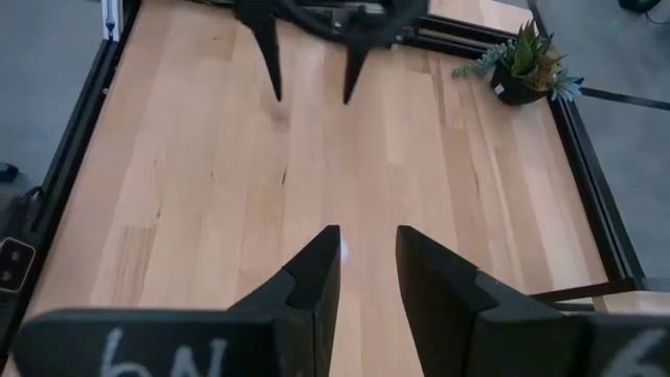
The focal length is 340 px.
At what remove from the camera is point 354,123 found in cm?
50.7

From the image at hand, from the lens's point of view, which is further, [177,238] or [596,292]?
[177,238]

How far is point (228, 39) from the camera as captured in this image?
0.52 metres

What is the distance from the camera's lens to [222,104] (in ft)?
1.54

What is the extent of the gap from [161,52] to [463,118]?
0.47m

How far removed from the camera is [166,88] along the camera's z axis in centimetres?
45.9

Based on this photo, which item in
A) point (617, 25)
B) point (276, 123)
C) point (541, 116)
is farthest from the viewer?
point (617, 25)

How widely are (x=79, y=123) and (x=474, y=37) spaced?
657 mm

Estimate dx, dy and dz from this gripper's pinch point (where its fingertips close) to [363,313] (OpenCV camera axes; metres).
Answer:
(0.022, 0.128, 0.284)

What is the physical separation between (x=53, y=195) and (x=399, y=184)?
0.41 m

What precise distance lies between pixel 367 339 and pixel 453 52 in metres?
0.52

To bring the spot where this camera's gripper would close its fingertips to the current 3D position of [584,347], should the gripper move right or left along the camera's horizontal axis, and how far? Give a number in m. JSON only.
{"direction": "right", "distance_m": 0.017}

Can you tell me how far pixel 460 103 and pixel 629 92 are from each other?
2.41m

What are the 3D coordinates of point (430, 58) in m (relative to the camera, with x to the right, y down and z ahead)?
(0.172, -0.233, 0.609)

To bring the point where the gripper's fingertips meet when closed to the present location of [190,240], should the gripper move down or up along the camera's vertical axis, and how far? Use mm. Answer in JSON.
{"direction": "down", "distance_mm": 41}

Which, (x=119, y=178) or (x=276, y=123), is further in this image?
(x=276, y=123)

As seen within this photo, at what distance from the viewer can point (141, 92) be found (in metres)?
0.45

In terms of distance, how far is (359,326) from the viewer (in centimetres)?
38.7

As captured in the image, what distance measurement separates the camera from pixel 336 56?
21.93 inches

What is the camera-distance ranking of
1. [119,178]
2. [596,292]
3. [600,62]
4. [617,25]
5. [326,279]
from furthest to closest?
1. [617,25]
2. [600,62]
3. [119,178]
4. [596,292]
5. [326,279]

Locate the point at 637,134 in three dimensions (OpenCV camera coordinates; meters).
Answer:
(1.835, -0.323, 2.044)

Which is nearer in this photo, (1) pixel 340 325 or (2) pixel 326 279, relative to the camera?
(2) pixel 326 279

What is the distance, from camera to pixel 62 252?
0.35 metres

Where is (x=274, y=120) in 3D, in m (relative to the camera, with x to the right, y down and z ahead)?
(-0.085, -0.094, 0.476)

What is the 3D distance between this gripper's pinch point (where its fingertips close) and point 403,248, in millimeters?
14

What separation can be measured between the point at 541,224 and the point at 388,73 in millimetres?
337

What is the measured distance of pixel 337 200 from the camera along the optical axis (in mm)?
447
